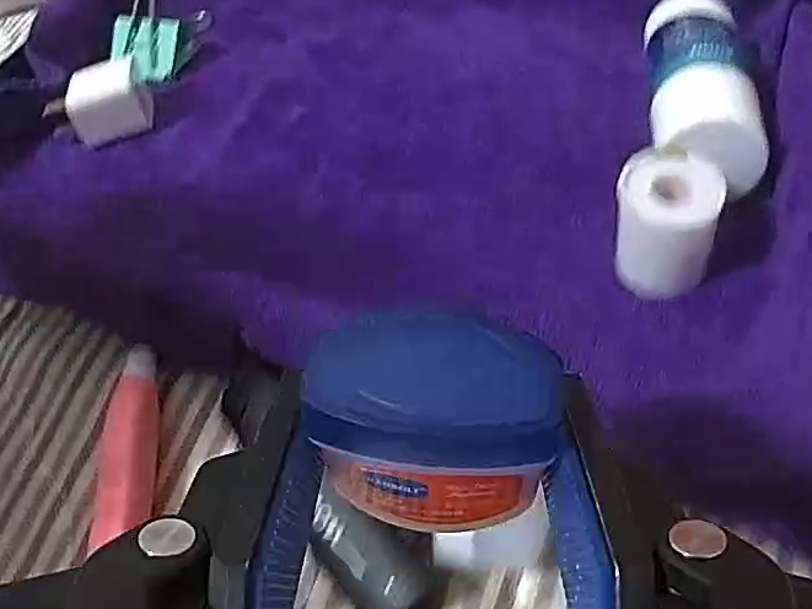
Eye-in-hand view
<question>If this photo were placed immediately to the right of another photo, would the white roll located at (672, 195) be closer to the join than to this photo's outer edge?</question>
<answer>no</answer>
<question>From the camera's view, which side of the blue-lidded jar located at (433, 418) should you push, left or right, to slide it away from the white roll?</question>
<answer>right</answer>
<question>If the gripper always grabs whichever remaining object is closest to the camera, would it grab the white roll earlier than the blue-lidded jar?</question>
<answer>no</answer>
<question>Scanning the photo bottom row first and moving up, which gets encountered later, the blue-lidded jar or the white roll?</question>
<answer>the white roll</answer>
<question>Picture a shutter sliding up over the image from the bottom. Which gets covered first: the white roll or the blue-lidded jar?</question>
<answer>the blue-lidded jar</answer>
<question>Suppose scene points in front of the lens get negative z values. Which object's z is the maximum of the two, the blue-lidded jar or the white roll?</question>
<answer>the blue-lidded jar</answer>
